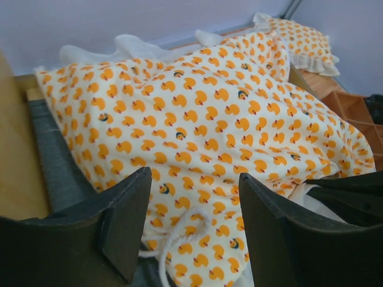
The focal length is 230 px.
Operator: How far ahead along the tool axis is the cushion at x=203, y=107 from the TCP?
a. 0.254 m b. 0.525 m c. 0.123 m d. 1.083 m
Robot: c. 0.123 m
